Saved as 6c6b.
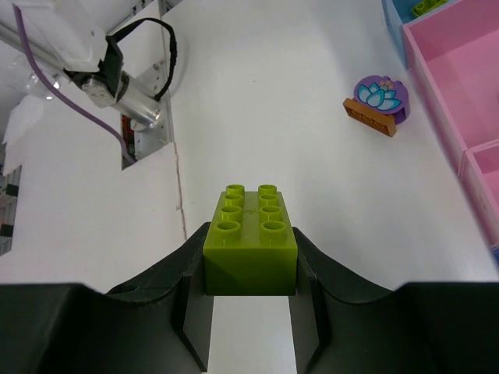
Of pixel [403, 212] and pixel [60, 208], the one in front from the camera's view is pixel [403, 212].
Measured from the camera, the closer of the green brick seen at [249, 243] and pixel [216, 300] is the green brick seen at [249, 243].
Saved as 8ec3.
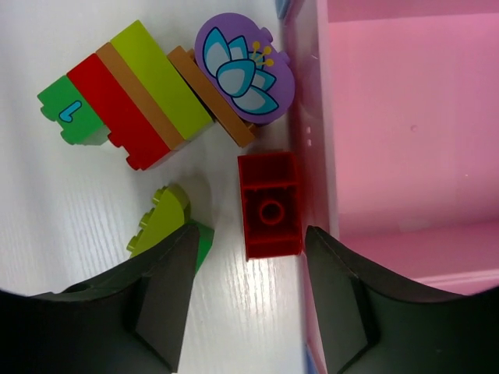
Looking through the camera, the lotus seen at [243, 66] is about sixteen centimetres away.
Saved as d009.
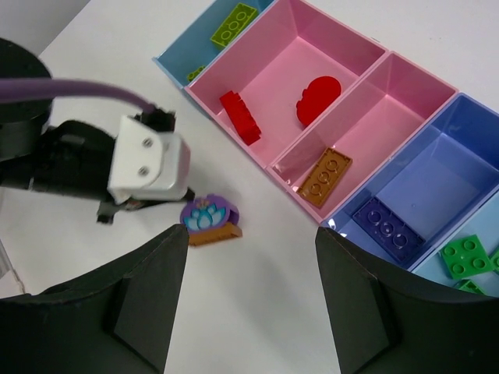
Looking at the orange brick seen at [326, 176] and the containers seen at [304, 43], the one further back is the containers.
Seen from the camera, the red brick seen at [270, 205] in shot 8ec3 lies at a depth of seventeen centimetres.
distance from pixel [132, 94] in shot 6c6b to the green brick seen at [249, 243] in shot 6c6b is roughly fifty centimetres
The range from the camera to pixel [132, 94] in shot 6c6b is fifty-two centimetres.
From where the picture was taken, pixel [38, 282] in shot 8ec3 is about twenty centimetres away.
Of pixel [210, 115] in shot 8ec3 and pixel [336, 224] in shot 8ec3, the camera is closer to pixel [336, 224] in shot 8ec3.
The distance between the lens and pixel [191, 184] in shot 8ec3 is twenty centimetres.
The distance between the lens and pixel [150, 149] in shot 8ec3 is seventeen centimetres.
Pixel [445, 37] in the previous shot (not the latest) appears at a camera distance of twenty centimetres.
